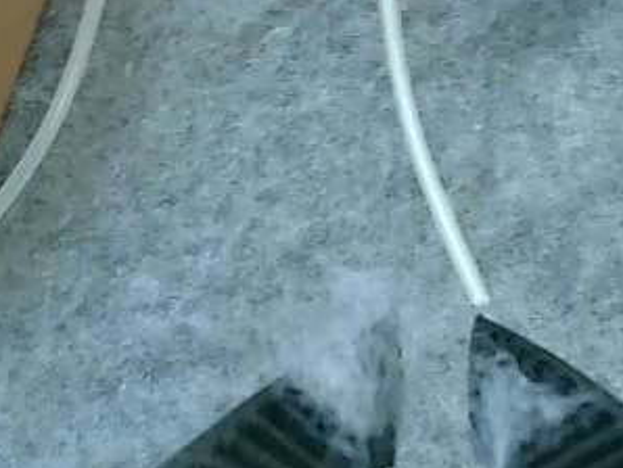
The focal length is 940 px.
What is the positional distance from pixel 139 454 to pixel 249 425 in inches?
3.13

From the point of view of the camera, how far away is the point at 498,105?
0.564 feet

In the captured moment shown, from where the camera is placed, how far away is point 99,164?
19.0cm

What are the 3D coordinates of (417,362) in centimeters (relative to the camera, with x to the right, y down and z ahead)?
(1.9, 2.3, 17.1)

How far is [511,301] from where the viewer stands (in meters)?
0.17

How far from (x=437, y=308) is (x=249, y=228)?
0.04 meters

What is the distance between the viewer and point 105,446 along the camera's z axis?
18.3cm

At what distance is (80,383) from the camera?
186 millimetres

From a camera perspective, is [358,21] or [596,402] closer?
[596,402]

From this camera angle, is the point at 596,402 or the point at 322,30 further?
the point at 322,30

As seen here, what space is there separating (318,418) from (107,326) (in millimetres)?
85

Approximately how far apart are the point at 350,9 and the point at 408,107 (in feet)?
0.08

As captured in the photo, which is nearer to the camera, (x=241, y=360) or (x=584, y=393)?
(x=584, y=393)

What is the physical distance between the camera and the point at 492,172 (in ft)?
0.56

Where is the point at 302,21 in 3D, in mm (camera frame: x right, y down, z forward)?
(-2, -41, 183)

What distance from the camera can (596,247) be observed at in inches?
6.50

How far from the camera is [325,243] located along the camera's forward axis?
0.582 ft

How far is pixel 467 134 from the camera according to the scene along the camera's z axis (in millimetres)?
173

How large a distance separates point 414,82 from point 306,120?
22mm

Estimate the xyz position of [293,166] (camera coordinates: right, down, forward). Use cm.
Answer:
(-0.3, -1.3, 18.0)
